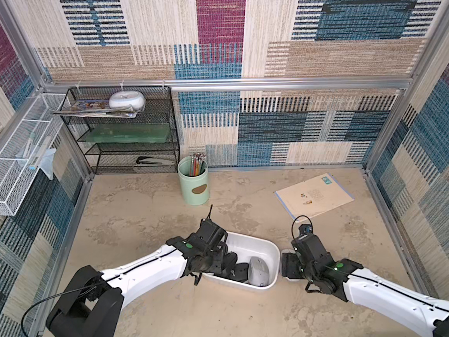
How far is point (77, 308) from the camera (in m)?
0.481
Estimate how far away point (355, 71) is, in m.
0.951
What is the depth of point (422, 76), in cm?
92.7
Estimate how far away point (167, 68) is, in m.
0.928
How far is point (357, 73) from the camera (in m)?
0.957
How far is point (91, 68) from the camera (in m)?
0.922
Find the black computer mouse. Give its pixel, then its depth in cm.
(239, 273), 91.3 cm
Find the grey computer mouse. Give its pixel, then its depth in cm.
(258, 272), 88.9 cm
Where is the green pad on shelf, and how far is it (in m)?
(99, 133), 1.007 m
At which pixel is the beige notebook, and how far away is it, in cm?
(303, 200), 112.2 cm
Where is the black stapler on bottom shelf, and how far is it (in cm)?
(141, 160), 112.3 cm
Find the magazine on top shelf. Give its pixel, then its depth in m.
(83, 107), 0.929 m
